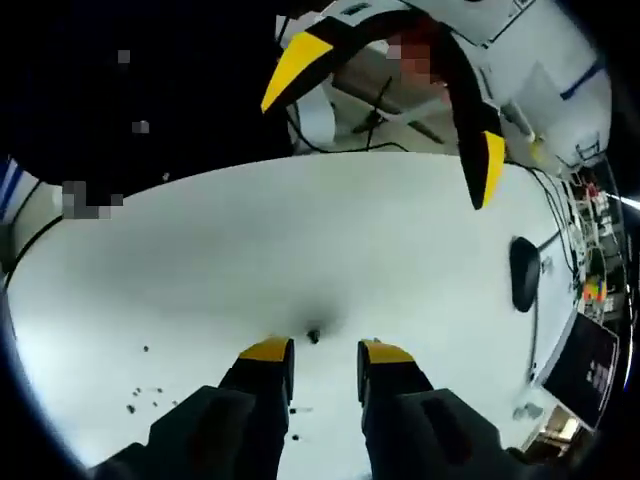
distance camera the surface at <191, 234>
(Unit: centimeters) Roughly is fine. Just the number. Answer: 13
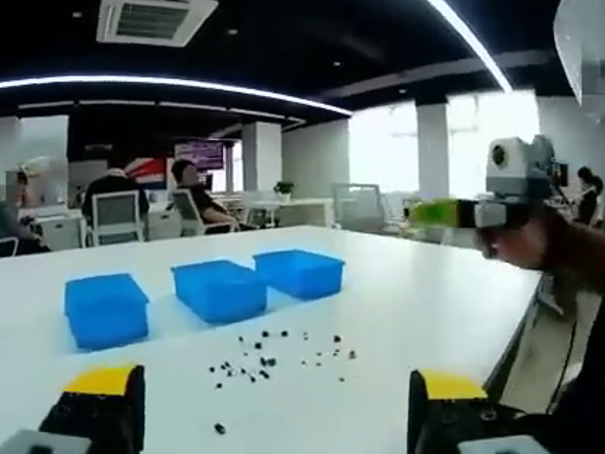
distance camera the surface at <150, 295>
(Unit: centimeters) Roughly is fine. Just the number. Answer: 53
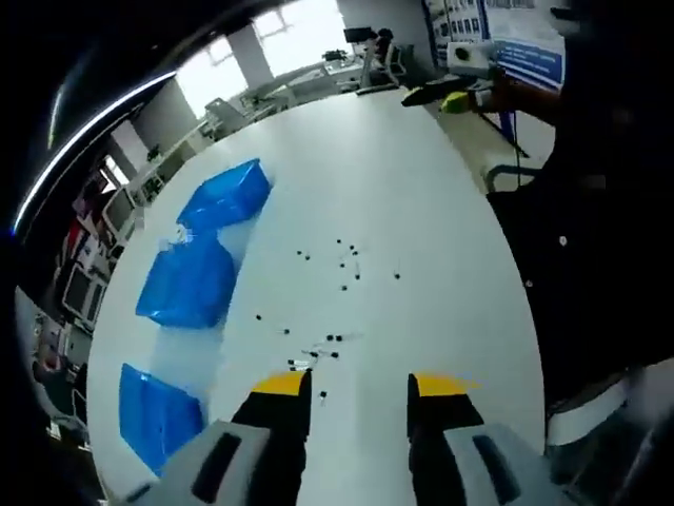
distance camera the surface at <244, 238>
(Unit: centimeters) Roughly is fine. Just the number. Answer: 30
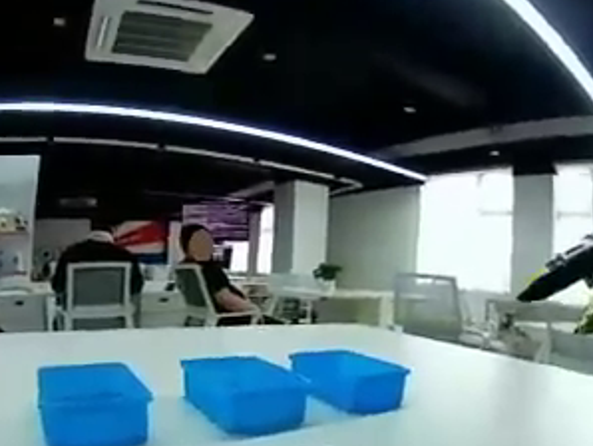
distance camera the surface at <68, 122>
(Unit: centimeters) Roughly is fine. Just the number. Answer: 407
